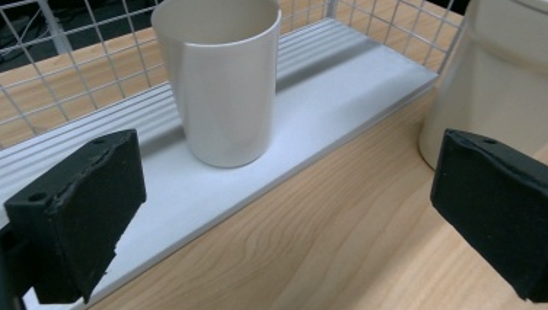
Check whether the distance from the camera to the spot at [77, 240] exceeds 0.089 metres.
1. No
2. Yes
1
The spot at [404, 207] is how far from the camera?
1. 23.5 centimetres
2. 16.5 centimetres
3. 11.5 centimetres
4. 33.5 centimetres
1
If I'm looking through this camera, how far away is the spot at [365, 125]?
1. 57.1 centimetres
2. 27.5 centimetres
2
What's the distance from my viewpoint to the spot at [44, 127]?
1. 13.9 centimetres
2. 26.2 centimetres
2
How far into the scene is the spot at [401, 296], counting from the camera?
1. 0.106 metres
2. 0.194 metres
2
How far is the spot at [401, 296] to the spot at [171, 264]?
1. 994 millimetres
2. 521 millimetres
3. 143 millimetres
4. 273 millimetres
3
